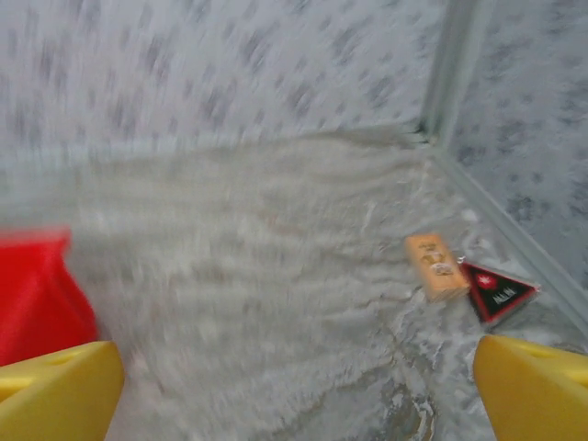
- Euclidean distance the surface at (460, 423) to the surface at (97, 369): 22 cm
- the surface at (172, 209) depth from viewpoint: 38 cm
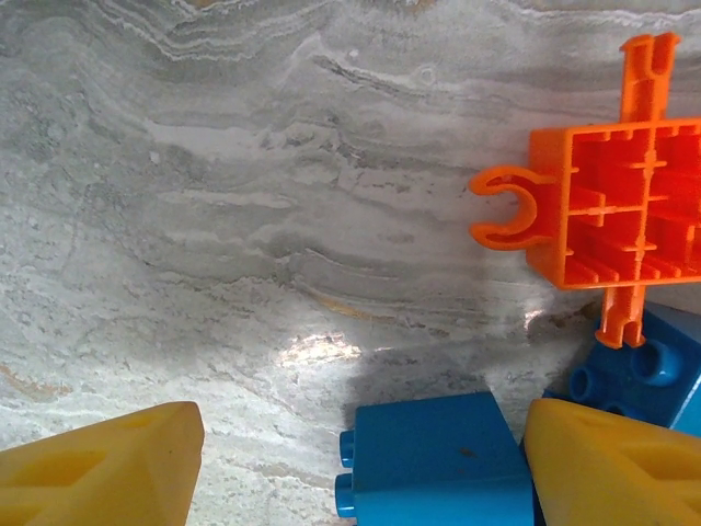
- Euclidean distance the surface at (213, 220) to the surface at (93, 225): 3 cm
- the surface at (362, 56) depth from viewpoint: 10 cm
